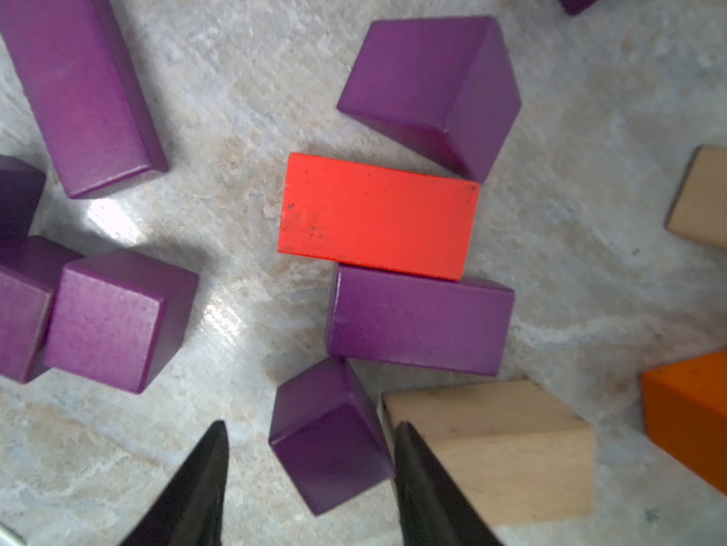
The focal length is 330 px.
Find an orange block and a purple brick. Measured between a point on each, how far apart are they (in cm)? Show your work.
Orange block: pixel (364, 215), depth: about 10.3 cm
Purple brick: pixel (50, 4), depth: about 9.2 cm
Offset in the image plane: about 10.3 cm
Depth offset = 10.3 - 9.2 = 1.1 cm
Straight-line distance = sqrt(offset in the image plane^2 + depth offset^2) = sqrt(10.3^2 + 1.1^2) = 10.4 cm
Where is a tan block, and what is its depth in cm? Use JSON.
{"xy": [511, 442], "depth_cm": 10.2}
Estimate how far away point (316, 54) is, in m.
0.109
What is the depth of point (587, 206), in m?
0.119
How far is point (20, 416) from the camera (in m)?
0.125
